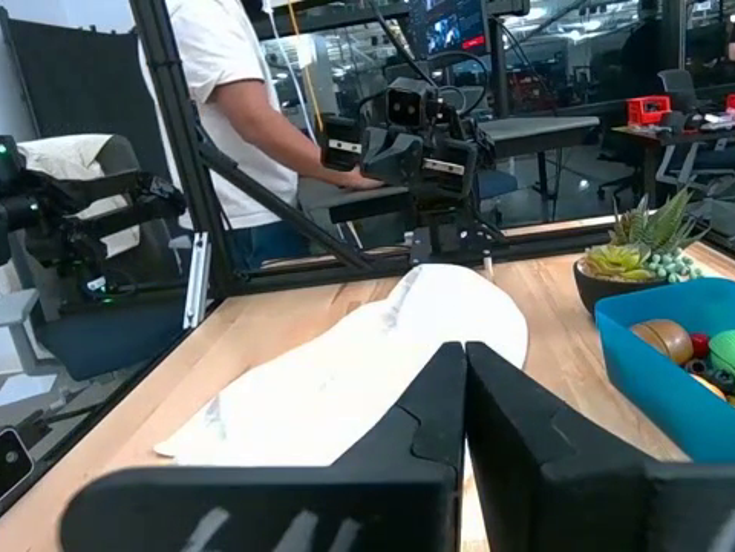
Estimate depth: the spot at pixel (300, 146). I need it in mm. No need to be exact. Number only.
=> 952
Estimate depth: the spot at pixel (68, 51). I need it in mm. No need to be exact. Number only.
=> 2925
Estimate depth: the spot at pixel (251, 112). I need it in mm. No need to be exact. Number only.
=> 922
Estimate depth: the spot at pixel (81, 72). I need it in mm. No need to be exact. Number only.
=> 2954
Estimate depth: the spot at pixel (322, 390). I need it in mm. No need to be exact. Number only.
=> 476
